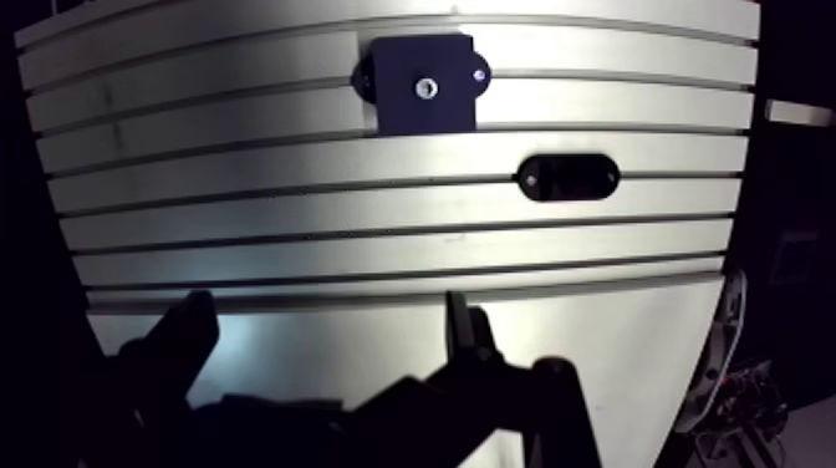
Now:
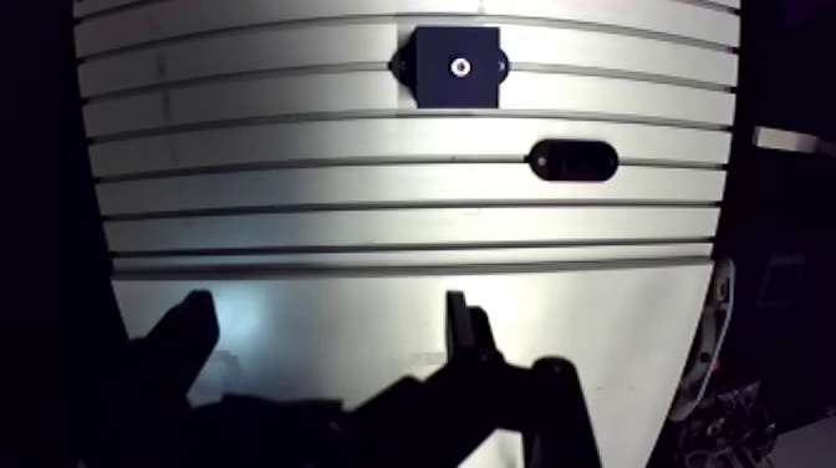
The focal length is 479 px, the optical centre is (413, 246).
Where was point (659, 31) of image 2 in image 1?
[668, 25]
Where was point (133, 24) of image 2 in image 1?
[75, 51]
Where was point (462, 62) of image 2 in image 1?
[428, 82]
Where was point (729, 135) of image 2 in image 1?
[746, 139]
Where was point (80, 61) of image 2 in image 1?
[28, 94]
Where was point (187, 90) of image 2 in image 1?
[136, 119]
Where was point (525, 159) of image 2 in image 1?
[513, 178]
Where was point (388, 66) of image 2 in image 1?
[350, 81]
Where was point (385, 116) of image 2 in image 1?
[351, 137]
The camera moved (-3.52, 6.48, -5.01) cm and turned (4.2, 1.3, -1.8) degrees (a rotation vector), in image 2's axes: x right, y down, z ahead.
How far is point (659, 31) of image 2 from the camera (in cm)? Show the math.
Same point in image 1: (668, 25)
Lens distortion: too large to triangulate
Depth ≈ 44.4 cm
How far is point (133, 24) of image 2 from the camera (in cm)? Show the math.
Same point in image 1: (75, 51)
Lens distortion: too large to triangulate
Depth ≈ 42.1 cm
